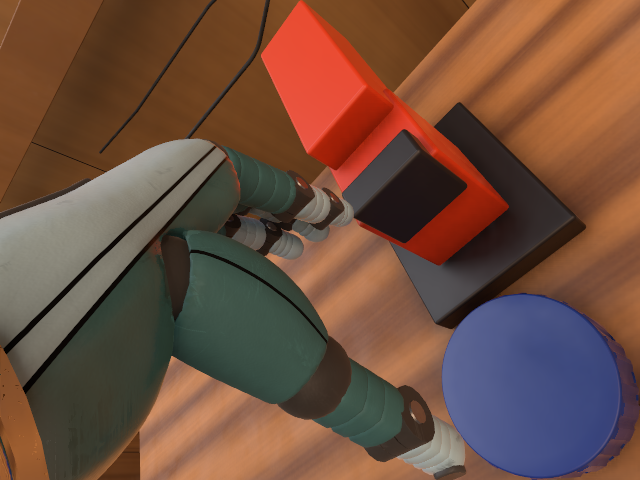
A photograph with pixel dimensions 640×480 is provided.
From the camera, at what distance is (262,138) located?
1.250 metres

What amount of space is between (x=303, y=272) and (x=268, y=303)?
29.7 cm

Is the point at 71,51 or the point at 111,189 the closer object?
the point at 111,189

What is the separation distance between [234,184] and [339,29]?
1112mm

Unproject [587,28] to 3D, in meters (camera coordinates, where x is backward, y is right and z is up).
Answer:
(-0.260, 0.157, 0.124)

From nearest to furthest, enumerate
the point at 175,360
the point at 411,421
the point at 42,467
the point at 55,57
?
the point at 42,467, the point at 411,421, the point at 175,360, the point at 55,57

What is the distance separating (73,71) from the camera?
3.244ft

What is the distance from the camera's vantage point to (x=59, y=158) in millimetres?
1120

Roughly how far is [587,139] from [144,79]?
1.031 meters

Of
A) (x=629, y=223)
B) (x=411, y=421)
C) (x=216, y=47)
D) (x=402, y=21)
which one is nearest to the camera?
(x=411, y=421)

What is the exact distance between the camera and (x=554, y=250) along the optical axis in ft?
0.758

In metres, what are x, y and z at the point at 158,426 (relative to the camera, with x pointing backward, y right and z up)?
(-0.474, -0.172, -0.199)

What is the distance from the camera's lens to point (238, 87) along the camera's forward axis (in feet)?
3.692

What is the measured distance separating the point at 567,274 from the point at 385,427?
16.9 cm

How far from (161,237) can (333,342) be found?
0.143ft

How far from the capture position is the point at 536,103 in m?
0.269

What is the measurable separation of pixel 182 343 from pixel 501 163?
225 mm

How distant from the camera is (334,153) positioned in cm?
23.4

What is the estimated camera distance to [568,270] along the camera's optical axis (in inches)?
8.91

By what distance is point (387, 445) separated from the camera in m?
0.106

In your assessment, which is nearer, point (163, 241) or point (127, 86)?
point (163, 241)

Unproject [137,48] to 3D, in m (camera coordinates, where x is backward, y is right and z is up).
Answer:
(-0.994, -0.409, 0.429)

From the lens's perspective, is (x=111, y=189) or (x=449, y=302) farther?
(x=449, y=302)
